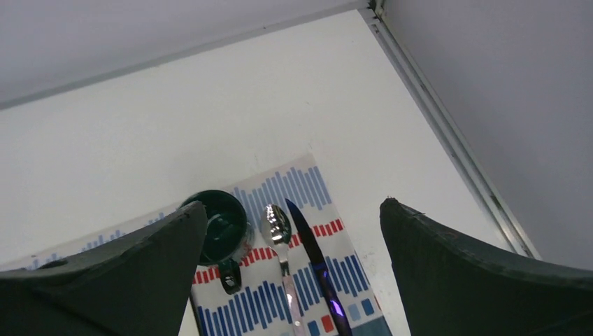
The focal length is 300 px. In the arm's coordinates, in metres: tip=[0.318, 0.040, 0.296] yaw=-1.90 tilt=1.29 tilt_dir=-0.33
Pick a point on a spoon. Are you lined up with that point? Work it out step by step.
Spoon: at (276, 228)
Where the gripper would land if lowered straight down: (299, 267)
Error right in the picture ~ -0.030 m
Error up in the picture ~ 0.049 m
Picture right, in the arm's axes = (cos(yaw), sin(yaw)) = (cos(-1.90), sin(-1.90)) = (-0.323, -0.946)
Picture up, in the arm's axes = (-sin(yaw), cos(yaw)) = (0.946, -0.323)
Move = error right * picture right + error up * picture up = -0.030 * (-0.323, -0.946) + 0.049 * (0.946, -0.323) = (0.056, 0.013) m
New position = tip + move = (0.318, 0.040) + (0.056, 0.013) = (0.374, 0.053) m
Distance to move = sqrt(0.056**2 + 0.013**2) = 0.057 m
Lined up (within 0.02 m)? 0.057 >= 0.02, so no
